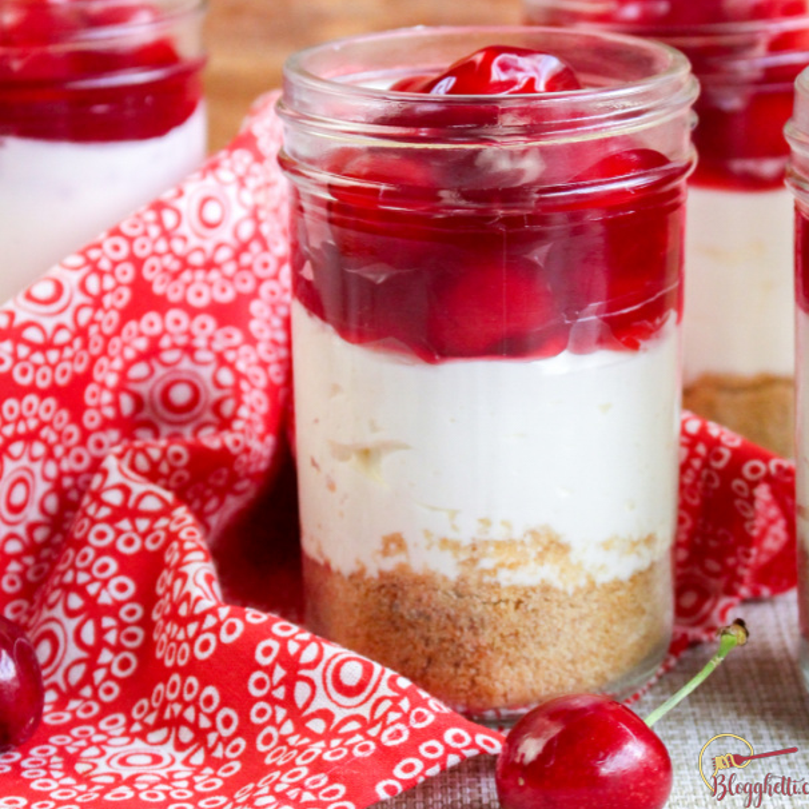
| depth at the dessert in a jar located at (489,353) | 384 mm |
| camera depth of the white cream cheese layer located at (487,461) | 391 mm |
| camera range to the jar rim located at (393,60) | 431 mm |
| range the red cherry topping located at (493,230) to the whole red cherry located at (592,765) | 84 mm |
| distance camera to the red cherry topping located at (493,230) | 379 mm |
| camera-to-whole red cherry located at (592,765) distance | 360 mm |
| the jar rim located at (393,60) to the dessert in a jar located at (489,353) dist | 72 mm |
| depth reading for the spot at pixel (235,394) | 454 mm |
